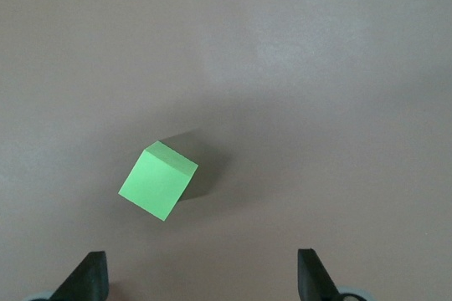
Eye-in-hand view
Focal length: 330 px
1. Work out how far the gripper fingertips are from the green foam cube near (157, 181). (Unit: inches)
8.2
